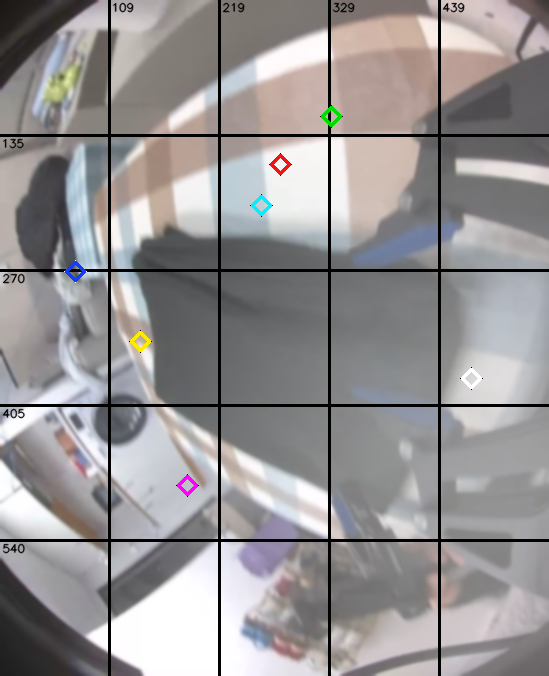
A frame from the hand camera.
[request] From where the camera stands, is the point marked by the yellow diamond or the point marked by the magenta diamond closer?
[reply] The point marked by the yellow diamond
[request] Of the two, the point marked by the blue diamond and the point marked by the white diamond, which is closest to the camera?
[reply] The point marked by the white diamond
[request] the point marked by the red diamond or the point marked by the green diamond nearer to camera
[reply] The point marked by the green diamond
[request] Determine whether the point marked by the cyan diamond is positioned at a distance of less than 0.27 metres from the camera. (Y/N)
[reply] Y
